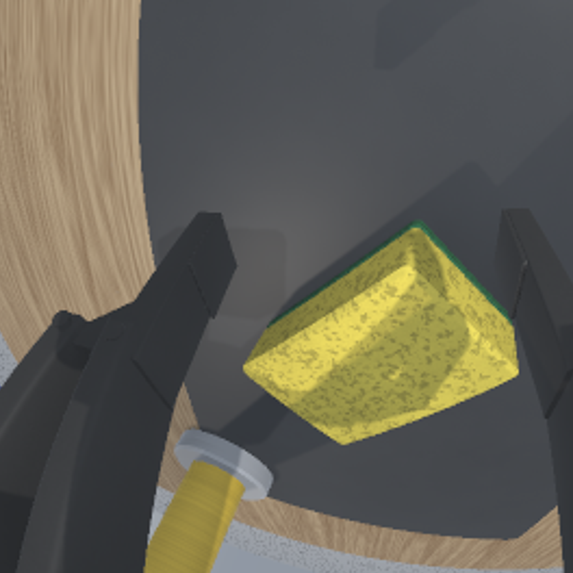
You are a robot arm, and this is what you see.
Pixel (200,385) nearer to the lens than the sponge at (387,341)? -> no
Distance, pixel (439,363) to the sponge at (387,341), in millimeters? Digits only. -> 22
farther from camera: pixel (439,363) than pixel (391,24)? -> yes
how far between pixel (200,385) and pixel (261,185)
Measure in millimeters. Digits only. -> 175
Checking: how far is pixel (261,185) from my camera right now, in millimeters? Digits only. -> 169
